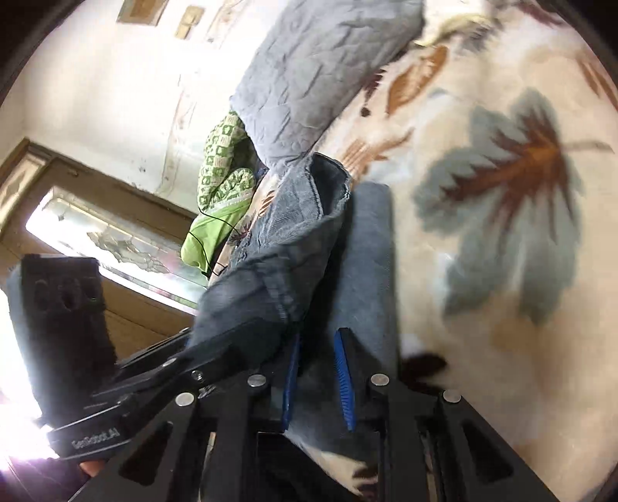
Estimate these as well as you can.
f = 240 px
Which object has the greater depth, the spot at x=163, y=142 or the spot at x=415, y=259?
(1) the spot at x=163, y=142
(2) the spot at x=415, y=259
1
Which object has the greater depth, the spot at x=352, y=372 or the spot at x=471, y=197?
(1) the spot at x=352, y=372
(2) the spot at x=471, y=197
2
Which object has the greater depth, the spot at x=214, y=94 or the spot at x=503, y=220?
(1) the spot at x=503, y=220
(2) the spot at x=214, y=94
2
